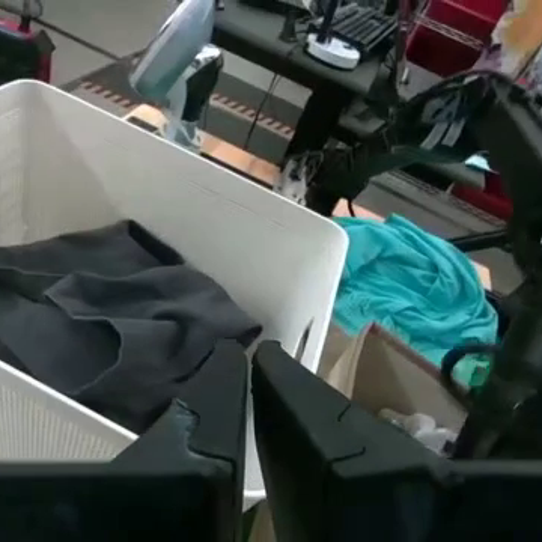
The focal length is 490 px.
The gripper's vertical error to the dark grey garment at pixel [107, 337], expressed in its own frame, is 11.3 cm down.
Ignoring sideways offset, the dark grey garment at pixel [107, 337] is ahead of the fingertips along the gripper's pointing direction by 23.2 cm.
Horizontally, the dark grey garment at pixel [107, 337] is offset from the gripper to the left.
